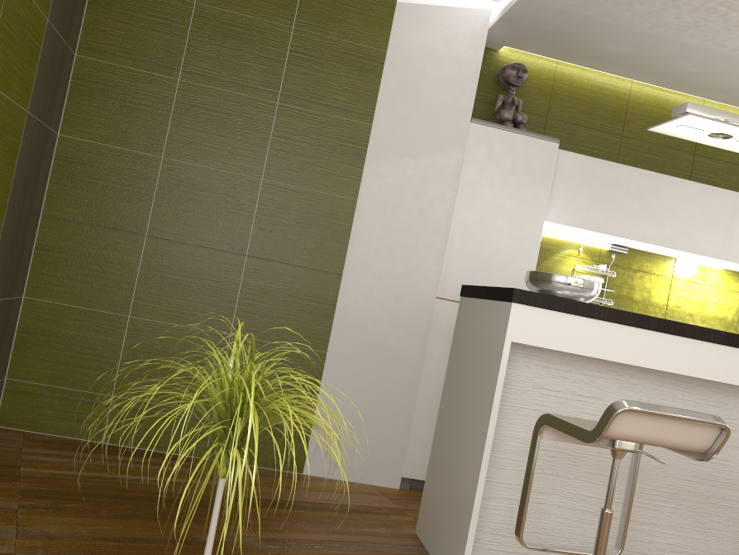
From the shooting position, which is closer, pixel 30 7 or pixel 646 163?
pixel 30 7

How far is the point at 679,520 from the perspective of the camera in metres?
3.04

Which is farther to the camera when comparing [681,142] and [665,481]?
[681,142]

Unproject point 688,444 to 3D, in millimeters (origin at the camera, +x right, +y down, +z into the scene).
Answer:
(948, 496, 2192)

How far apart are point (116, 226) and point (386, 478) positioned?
1.95 meters

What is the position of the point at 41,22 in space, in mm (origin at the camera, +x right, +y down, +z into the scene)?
(-1402, -1089, 3113)

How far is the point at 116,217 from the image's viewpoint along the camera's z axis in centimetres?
375

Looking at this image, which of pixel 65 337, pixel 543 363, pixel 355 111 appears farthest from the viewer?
pixel 355 111

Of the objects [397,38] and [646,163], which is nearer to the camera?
[397,38]

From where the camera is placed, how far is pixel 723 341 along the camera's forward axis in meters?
2.84

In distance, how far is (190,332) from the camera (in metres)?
3.82

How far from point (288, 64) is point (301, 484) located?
219 cm

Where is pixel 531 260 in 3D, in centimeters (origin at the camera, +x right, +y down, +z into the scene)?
(92, -10, 413)

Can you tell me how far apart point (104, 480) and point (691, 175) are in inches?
156

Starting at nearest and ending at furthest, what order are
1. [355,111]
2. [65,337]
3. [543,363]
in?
[543,363] → [65,337] → [355,111]

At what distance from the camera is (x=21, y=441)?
3.50m

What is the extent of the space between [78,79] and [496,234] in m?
2.35

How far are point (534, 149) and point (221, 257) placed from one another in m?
1.84

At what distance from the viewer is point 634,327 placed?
9.13 ft

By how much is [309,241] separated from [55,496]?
1.74m

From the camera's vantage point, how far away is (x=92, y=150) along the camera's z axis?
3.72 meters

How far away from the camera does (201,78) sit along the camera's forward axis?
150 inches

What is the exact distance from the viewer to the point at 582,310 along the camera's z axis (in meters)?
2.74
